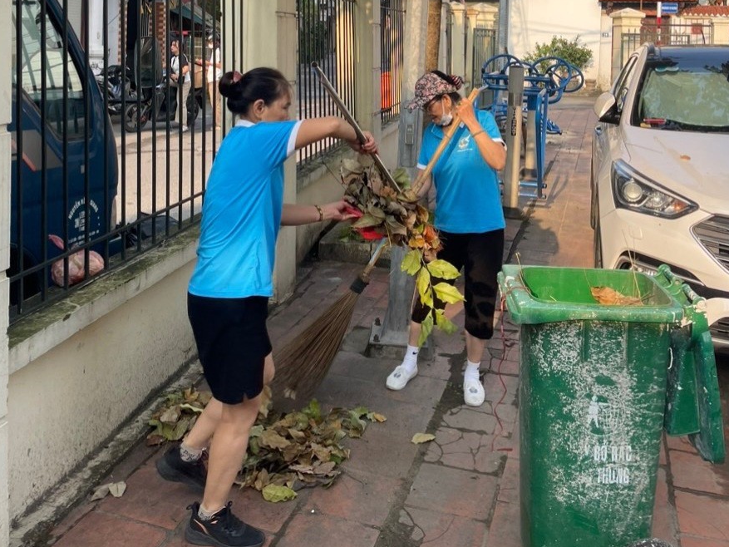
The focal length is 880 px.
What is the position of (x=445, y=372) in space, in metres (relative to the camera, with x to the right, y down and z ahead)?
(0.47, 0.58, 5.18)

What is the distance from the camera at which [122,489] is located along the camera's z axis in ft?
12.5

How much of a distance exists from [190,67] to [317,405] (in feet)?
6.96

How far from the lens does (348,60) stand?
8457 millimetres

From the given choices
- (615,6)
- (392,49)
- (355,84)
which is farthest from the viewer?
(615,6)

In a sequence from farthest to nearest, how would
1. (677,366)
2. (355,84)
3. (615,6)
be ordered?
(615,6), (355,84), (677,366)

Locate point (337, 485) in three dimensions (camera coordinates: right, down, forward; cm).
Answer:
(-12, 94, 391)

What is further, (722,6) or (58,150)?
(722,6)

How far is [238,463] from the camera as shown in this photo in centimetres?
340

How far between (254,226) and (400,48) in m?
8.12

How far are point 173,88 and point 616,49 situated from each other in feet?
68.9

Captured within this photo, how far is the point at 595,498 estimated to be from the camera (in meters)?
3.05

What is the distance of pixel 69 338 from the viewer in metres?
3.70

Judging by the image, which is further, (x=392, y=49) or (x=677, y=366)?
(x=392, y=49)

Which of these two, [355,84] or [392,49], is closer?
[355,84]

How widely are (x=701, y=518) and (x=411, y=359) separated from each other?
1792mm

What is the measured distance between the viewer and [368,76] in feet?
29.2

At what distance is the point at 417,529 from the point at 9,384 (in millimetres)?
1692

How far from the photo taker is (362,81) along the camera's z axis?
29.2 feet

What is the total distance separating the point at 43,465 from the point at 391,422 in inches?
67.8

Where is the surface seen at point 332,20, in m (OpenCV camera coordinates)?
(-0.29, -2.29, 7.97)

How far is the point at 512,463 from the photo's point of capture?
13.6 ft

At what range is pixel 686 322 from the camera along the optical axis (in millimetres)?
2905
